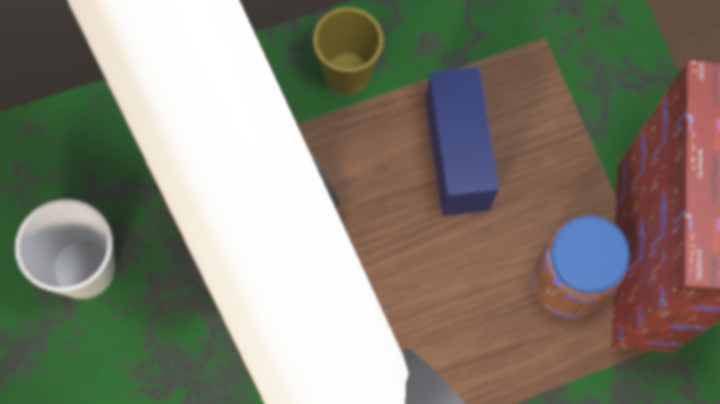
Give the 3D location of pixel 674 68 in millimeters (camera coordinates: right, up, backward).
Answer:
(325, 138, -1314)

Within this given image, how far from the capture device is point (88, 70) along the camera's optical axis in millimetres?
1862

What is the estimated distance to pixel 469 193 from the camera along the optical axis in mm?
1196

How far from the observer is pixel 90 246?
1249 millimetres

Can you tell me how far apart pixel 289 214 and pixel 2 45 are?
1.12m

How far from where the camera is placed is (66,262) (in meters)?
1.25

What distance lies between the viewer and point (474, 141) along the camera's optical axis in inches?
47.60

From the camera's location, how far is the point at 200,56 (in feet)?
2.21

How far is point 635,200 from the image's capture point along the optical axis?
117.7cm

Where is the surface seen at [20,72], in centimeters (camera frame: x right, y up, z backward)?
(-46.4, 17.8, -179.5)

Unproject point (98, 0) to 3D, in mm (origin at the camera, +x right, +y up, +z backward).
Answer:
(-134, 104, -674)

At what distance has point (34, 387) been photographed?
1215 millimetres

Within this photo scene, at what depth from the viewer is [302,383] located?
2.306 ft
